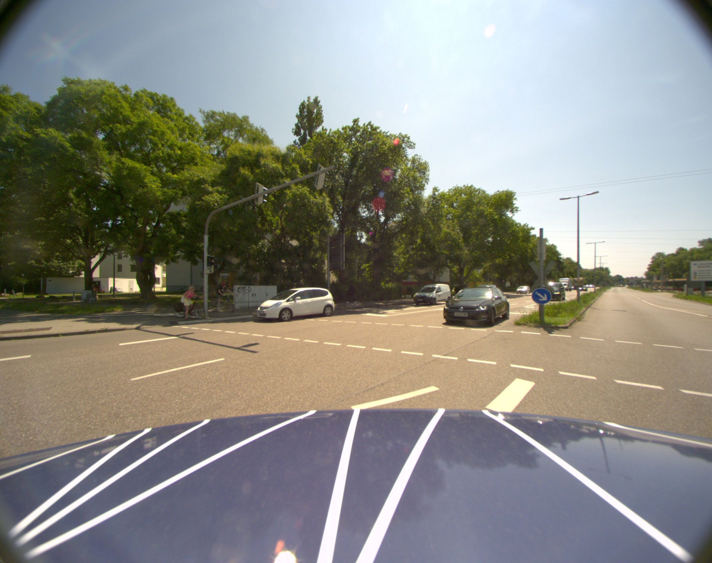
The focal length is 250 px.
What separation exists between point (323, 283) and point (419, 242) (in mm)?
18059

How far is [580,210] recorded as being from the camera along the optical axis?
65.6 feet

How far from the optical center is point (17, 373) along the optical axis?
16.2 feet

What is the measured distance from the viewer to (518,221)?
4384 centimetres

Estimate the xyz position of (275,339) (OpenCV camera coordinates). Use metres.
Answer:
(-2.57, 1.73, 7.89)

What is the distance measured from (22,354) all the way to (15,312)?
619 inches

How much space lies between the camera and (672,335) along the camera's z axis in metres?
8.27

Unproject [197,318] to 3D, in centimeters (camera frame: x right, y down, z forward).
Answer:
(-784, 167, 1223)

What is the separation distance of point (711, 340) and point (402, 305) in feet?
53.1

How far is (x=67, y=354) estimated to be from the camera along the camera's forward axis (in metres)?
6.44

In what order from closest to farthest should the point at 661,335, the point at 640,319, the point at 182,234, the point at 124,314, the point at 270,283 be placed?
the point at 661,335 → the point at 640,319 → the point at 124,314 → the point at 270,283 → the point at 182,234

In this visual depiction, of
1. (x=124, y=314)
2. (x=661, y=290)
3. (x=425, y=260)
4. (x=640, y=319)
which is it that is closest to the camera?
(x=640, y=319)

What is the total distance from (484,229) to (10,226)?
52.8 meters

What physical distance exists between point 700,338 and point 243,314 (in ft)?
60.9

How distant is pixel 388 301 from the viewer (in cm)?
2354

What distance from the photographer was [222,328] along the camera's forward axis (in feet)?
33.4

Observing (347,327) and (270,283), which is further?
(270,283)

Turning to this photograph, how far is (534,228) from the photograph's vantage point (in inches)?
1729

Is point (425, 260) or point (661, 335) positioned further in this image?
point (425, 260)

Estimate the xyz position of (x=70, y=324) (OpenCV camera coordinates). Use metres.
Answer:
(-12.70, 1.76, 11.06)

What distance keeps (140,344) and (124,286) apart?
5114 cm

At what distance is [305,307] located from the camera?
1192 cm

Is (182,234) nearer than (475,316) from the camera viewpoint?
No
